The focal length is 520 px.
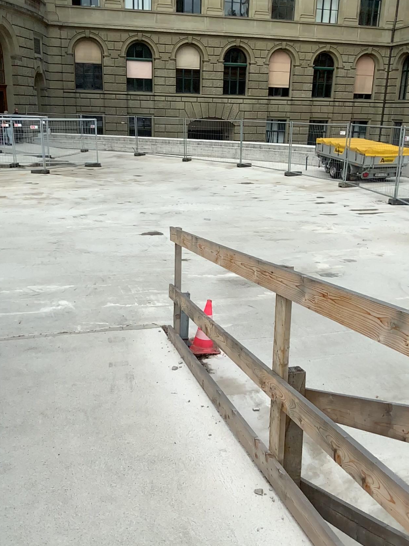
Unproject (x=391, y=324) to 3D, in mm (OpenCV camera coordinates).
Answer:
(551, 151, 1535)

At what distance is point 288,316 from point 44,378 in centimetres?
232

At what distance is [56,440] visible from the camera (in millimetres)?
2996

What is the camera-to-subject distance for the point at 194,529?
7.24ft

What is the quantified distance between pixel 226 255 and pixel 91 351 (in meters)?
1.97

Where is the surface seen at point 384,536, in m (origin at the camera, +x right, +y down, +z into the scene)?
(0.66, 0.96, 1.88)

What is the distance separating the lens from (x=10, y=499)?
244 cm

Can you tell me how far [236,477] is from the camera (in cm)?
261

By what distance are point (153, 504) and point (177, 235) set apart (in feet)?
6.91

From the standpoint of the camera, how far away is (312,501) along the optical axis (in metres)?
2.23

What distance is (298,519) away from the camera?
2155 millimetres

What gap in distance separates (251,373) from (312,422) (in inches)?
23.4

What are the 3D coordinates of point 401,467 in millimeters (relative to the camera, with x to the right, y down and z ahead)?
(1303, 1281, 3423)

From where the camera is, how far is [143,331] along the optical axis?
4.98 meters

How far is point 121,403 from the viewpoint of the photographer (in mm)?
3477

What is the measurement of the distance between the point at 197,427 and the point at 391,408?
1547mm

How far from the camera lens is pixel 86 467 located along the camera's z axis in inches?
106

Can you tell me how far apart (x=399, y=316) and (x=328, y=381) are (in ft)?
10.0
